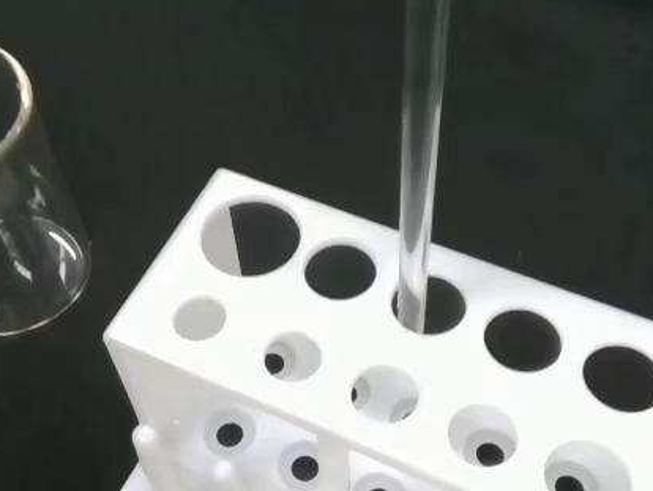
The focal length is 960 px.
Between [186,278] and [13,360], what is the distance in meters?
0.123

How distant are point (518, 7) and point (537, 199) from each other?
4.85 inches

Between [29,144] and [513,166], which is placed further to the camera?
[513,166]

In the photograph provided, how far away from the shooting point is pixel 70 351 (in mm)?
381

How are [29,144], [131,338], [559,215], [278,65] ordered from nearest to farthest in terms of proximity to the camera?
[131,338] → [29,144] → [559,215] → [278,65]

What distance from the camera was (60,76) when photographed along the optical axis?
1.540ft

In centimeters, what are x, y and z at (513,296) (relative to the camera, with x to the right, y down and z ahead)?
(5.6, 1.5, 28.8)

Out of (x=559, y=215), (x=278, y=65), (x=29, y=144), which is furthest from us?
(x=278, y=65)

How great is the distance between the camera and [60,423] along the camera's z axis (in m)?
0.363

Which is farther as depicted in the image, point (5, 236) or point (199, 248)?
point (5, 236)

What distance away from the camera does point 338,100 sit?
458 millimetres

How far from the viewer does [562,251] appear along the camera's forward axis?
406 mm

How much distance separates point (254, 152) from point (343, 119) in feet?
0.148

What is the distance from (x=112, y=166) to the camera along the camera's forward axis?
1.430ft

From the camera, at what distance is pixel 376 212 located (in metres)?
0.420

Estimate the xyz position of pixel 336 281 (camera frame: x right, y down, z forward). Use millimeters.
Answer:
(4, 13, 331)

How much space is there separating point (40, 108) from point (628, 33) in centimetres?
28.7

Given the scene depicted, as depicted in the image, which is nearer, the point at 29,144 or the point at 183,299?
the point at 183,299

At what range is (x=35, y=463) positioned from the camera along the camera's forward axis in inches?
13.95

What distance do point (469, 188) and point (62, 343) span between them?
0.185m

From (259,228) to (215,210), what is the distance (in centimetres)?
10.6

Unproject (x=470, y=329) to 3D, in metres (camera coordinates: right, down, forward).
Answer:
(0.042, 0.024, 0.281)

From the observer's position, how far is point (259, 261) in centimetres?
40.6
